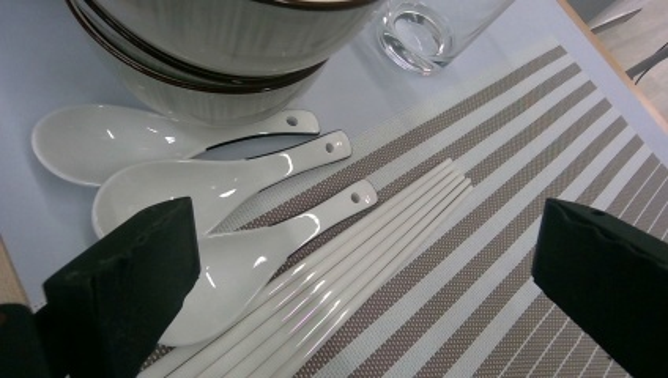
what is distance between point (336, 37) and the striped placemat at (504, 158)
Answer in cm. -> 19.8 cm
farther from camera: the striped placemat at (504, 158) than point (55, 59)? Write 1 for yes and 0 for no. -> 1
If I'm looking through this camera, how far away is point (451, 287)? Answer in cm. -> 20.2 cm
Determine the distance from point (230, 85) to point (451, 287). Answer in cm. -> 16.3 cm
Please report the distance between the lens and point (208, 100). Answer in cm. -> 13.2 cm
Between point (526, 49) and point (55, 59), how far is it? Answer in cm. -> 36.1 cm
